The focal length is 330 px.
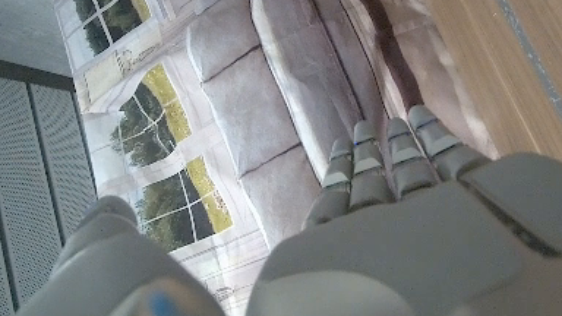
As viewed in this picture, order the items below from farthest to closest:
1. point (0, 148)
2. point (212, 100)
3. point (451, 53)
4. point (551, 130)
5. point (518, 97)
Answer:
point (0, 148)
point (212, 100)
point (451, 53)
point (518, 97)
point (551, 130)

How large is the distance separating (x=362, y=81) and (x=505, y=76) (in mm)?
253

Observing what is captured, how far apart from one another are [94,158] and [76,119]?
108.3 centimetres

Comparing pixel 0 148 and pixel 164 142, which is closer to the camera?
pixel 164 142

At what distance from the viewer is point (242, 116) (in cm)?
63.8

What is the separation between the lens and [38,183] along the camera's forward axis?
1511mm

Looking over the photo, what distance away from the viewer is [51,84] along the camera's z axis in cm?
170.7

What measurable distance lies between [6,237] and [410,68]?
1491 mm

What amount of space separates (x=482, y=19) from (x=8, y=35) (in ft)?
5.655

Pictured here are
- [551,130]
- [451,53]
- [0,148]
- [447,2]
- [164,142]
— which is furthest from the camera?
[0,148]

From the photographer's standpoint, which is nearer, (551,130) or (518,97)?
(551,130)

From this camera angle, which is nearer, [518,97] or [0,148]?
[518,97]

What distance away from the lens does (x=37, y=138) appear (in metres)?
1.573

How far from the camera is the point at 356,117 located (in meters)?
0.567

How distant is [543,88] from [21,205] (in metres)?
1.688

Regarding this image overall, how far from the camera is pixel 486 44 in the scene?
1.179 feet

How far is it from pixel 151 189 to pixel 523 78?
737 millimetres

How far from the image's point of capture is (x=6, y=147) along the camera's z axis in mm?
1468

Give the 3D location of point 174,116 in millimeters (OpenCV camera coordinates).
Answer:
(-207, -81, 703)

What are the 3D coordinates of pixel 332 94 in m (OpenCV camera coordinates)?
(0.096, -0.105, 0.569)

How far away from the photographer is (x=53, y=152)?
1604 mm

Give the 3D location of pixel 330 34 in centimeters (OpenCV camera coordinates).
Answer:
(9.2, -20.8, 57.4)

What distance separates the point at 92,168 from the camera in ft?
2.743
